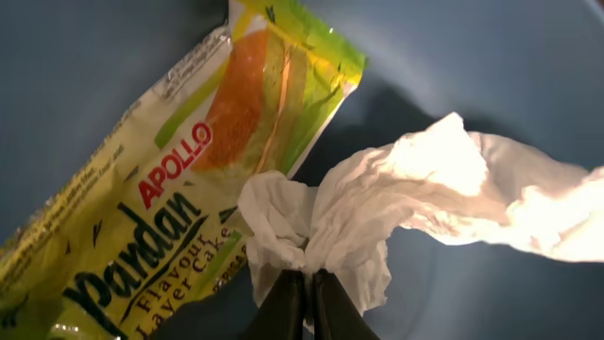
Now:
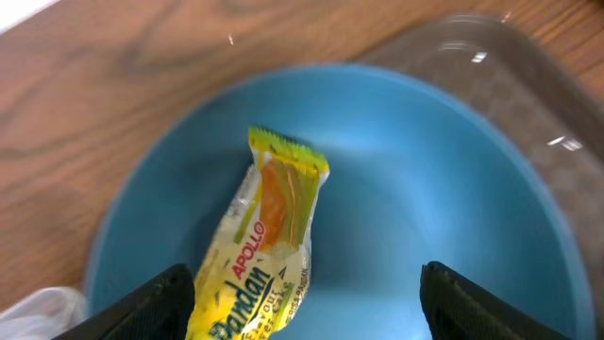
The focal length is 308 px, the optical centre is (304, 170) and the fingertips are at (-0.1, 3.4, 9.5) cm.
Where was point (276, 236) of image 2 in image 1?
[231, 156]
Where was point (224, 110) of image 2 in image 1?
out of view
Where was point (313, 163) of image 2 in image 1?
[339, 63]
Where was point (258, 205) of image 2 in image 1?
[210, 95]
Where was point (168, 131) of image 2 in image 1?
out of view
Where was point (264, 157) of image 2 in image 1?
[251, 22]
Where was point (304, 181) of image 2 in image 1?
[312, 86]
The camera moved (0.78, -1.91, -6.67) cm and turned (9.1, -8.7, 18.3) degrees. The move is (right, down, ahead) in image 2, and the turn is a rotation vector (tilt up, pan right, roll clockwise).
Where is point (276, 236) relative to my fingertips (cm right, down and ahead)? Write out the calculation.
Match in image 1: (231, 156)
Lens distortion: small
With the camera's turn undone = (231, 156) rotated by (-9.1, 8.7, -18.3) degrees = (285, 220)
Shift in y = 220 - 236 = -16 px
Pixels from centre = 220 - 170 = 50 px
Depth = (focal length * move down - pixels from centre * move ahead) / shift = (308 * (-1.91) - 50 * (-6.67)) / (-16) = (-588.28 - (-333.5)) / (-16) = -254.78 / (-16) = 15.9 cm
Right of the camera = (x - centre x) * depth / focal length = (276 - 304) * 15.9 / 308 = -1.4 cm
Down from the camera = (y - centre y) * depth / focal length = (236 - 170) * 15.9 / 308 = 3.4 cm
Offset = (right, down, depth) - fingertips = (-1.4, 3.4, 15.9) - (-0.1, 3.4, 9.5) = (-1.3, 0.0, 6.4) cm
Is that point where the fingertips would close? no
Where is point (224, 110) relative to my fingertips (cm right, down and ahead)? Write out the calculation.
Match in image 1: out of view, so can't triangulate
Depth: about 15.5 cm
Right of the camera = (x - centre x) * depth / focal length = (224 - 304) * 15.5 / 308 = -4.0 cm
Down from the camera = (y - centre y) * depth / focal length = (110 - 170) * 15.5 / 308 = -3.0 cm
Offset = (right, down, depth) - fingertips = (-4.0, -3.0, 15.5) - (-0.1, 3.4, 9.5) = (-3.9, -6.4, 6.0) cm
Is that point where the fingertips would close? no
